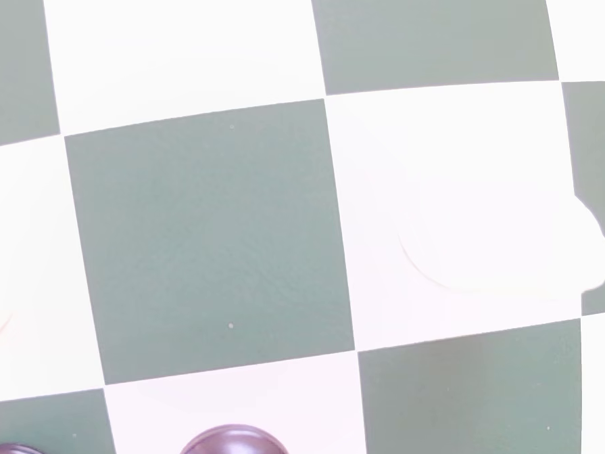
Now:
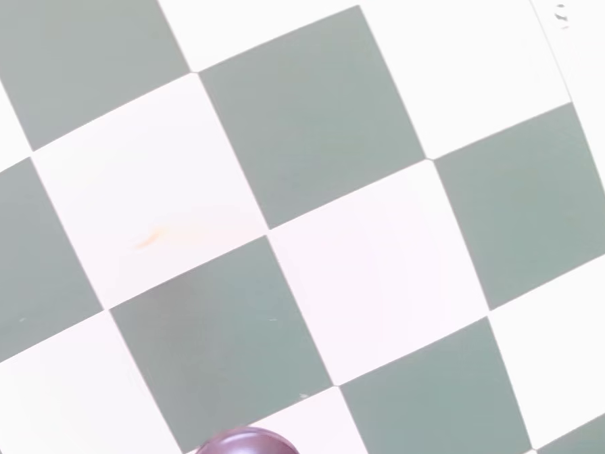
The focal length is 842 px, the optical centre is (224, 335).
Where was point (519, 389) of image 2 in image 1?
out of view
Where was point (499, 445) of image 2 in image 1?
out of view
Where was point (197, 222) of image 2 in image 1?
[517, 277]
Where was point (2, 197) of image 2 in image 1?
[270, 140]
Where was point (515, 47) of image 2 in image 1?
out of view
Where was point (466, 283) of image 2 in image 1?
out of view
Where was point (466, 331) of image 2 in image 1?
out of view
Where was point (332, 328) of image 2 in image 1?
out of view
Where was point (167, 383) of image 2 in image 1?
out of view
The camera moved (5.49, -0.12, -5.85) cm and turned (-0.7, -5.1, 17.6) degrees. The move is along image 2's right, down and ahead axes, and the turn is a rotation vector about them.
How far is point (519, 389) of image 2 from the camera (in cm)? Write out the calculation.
Match in image 1: out of view, so can't triangulate
Depth: about 18.4 cm
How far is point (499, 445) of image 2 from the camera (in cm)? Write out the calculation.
Match in image 1: out of view, so can't triangulate
Depth: about 18.8 cm
